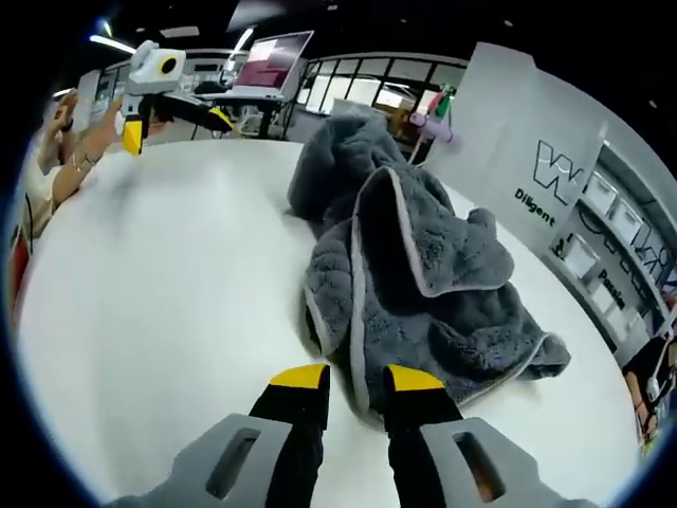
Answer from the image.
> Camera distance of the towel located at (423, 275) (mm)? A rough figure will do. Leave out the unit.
133
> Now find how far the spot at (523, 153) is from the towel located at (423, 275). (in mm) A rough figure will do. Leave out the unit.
2545
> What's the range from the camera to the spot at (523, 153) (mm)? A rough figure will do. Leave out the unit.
1595
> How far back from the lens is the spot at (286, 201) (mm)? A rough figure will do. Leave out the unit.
275
